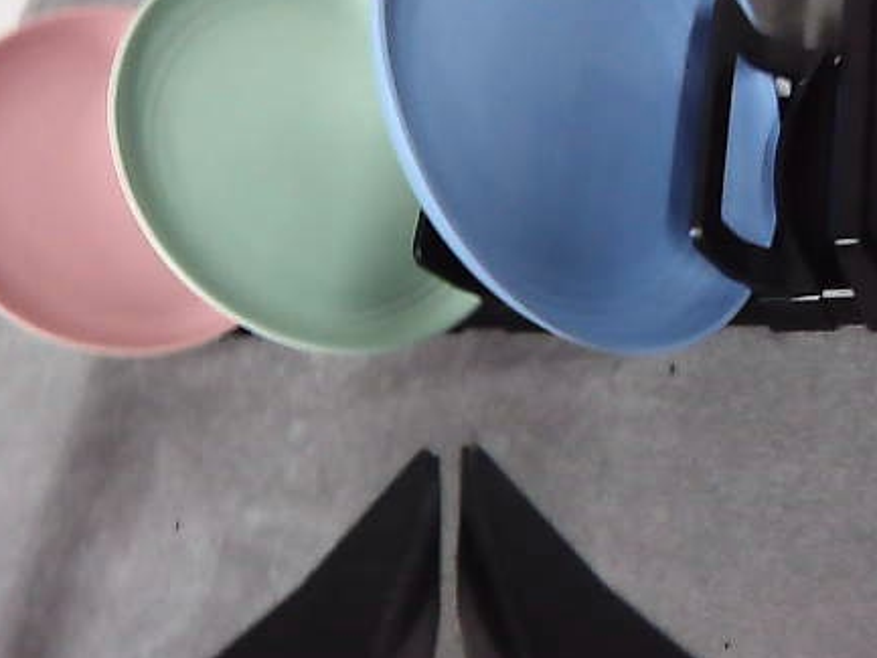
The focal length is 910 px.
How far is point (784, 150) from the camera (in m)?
0.361
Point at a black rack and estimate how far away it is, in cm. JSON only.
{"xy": [855, 268], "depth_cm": 29.3}
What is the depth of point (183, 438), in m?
0.549
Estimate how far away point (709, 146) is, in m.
0.324
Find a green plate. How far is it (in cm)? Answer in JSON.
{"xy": [260, 173], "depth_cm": 41.2}
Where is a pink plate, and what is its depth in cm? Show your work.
Pixel: (39, 231)
Opposite edges: (7, 37), (110, 353)
Span in the image = sqrt((110 - 7)**2 + (353 - 37)**2) = 332 px
True span ~ 17.4 cm
Distance from the camera = focal length * true span / span in the image = 910 * 17.4 / 332 = 47.7 cm
